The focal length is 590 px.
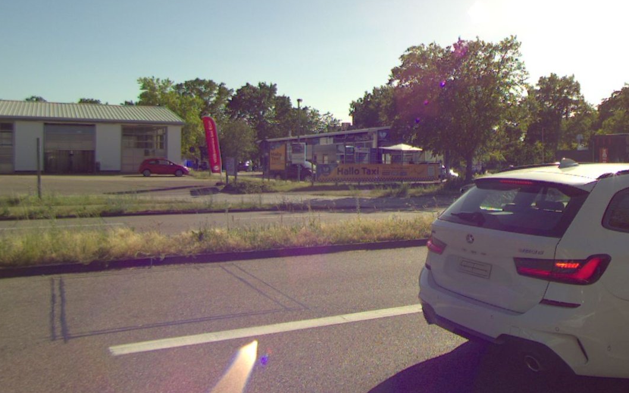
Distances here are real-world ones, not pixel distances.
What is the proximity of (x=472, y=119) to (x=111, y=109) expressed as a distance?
38.4 m

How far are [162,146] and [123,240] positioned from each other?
4968cm

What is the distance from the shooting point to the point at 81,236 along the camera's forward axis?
8.61 meters

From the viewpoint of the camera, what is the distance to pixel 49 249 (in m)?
8.13

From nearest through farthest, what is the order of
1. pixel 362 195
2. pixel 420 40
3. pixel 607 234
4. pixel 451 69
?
pixel 607 234
pixel 362 195
pixel 420 40
pixel 451 69

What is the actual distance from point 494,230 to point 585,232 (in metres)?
0.54

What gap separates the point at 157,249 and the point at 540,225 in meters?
6.31

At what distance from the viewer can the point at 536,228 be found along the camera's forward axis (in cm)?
335

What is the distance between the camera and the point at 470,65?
101 feet

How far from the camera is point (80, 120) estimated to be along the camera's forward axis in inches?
2127

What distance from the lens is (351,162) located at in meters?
34.9

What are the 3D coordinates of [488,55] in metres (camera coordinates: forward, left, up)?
(31.88, -9.91, 7.69)

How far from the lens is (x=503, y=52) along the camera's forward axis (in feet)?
106

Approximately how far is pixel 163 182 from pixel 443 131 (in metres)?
15.1

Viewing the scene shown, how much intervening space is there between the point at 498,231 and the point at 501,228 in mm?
33

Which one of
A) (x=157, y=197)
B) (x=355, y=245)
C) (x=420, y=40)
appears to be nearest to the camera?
(x=355, y=245)

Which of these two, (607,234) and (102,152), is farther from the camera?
(102,152)

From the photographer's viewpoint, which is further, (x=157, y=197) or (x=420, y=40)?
(x=420, y=40)

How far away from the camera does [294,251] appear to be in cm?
911

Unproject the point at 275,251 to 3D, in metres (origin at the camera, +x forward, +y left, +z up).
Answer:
(9.00, 0.55, -0.78)

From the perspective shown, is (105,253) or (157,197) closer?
(105,253)

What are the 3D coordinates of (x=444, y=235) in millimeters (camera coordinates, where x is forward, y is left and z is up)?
(4060, -915, -264)

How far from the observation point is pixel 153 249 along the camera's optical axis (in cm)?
860
